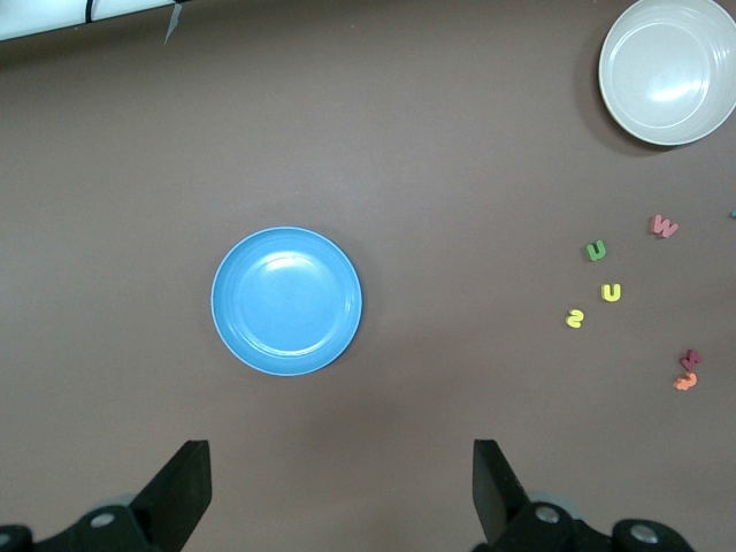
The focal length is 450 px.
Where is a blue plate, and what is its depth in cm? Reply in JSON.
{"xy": [288, 299], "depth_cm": 60.5}
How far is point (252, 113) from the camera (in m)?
0.594
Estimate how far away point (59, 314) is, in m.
0.604
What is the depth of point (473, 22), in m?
0.595
